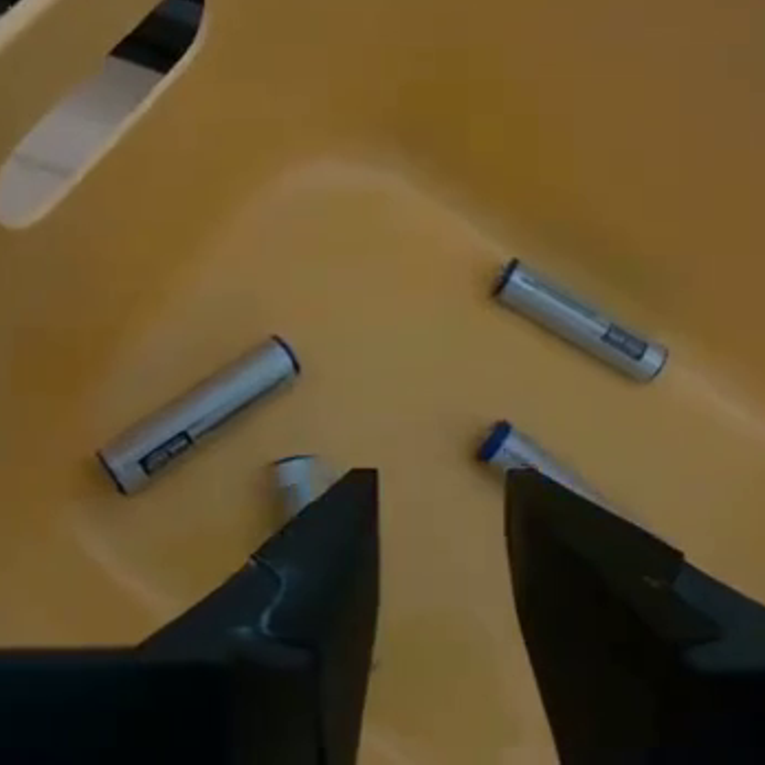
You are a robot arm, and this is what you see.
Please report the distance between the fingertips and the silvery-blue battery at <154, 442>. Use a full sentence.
The silvery-blue battery at <154, 442> is located 6.3 centimeters from the end effector's fingertips.
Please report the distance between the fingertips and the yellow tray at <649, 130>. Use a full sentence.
The yellow tray at <649, 130> is located 8.3 centimeters from the end effector's fingertips.
